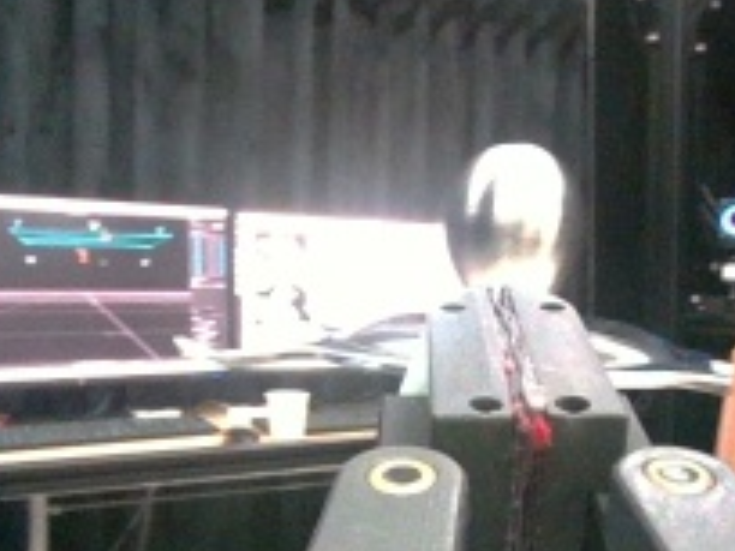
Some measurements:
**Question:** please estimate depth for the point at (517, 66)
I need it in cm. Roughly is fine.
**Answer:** 238 cm

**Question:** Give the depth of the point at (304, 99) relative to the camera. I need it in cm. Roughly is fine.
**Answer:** 206 cm

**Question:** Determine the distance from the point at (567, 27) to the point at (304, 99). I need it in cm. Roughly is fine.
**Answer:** 94 cm

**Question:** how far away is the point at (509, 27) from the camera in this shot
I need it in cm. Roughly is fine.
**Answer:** 237 cm

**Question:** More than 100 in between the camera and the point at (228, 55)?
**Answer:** no

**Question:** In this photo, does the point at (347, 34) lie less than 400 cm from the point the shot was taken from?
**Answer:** yes

